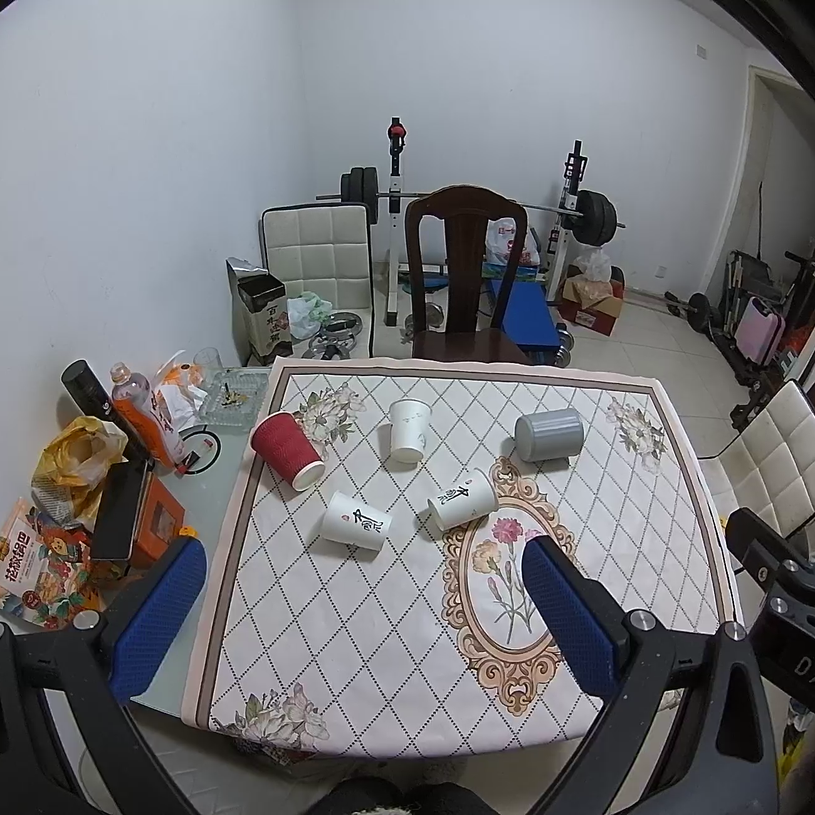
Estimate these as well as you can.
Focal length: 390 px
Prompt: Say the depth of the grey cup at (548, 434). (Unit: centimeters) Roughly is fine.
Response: ~55 centimeters

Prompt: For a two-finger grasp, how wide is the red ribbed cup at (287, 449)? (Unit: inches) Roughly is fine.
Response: ~3 inches

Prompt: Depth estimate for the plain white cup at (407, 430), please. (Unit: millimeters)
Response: ~592 millimeters

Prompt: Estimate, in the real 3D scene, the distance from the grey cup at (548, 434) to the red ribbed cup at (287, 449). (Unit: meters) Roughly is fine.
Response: ~0.40 meters

